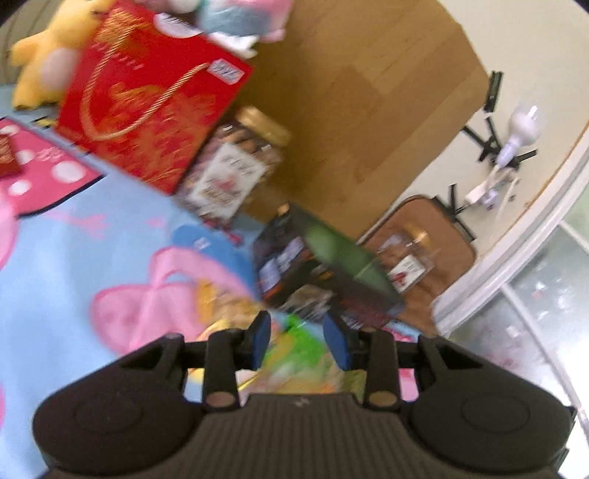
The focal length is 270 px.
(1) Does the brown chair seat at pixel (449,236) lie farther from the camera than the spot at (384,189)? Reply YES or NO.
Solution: YES
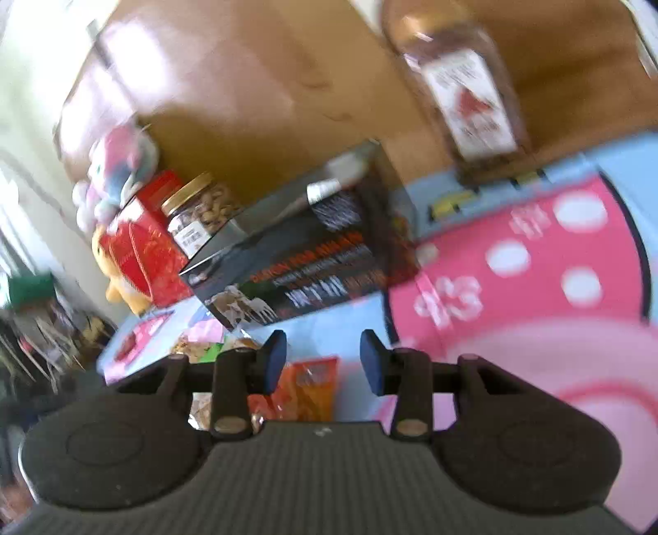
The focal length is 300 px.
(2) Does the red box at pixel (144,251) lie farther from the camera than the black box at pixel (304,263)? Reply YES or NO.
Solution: YES
